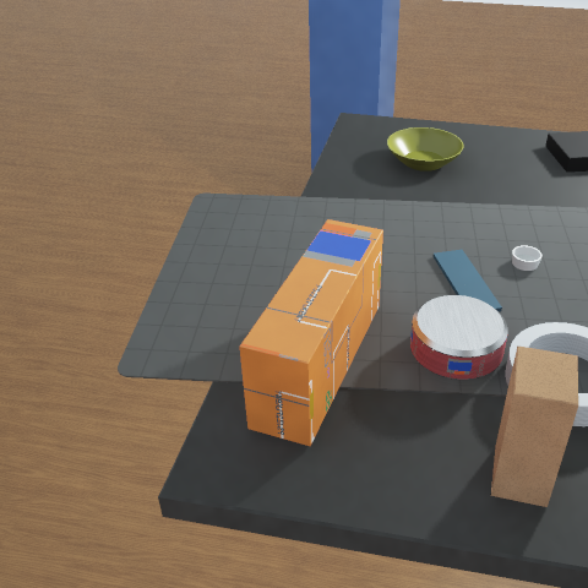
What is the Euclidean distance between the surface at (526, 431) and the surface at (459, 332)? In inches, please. 6.1 inches.
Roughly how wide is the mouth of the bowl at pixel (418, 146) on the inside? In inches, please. 3.9 inches.
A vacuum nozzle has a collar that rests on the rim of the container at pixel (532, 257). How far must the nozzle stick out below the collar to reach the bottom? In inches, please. 0.4 inches.
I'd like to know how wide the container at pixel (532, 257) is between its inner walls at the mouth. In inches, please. 1.1 inches.
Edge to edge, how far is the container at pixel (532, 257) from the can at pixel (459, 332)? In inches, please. 4.4 inches.
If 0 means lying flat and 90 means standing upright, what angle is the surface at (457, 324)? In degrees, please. 0°.
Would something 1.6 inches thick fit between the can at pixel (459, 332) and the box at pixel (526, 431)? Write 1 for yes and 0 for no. 1
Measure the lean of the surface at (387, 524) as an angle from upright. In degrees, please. 90°.
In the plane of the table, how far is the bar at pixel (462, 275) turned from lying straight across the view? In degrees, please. 79°.
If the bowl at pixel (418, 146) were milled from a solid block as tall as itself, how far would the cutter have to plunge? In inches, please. 1.0 inches.
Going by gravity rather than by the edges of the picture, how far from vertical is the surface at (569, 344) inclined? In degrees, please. 0°.
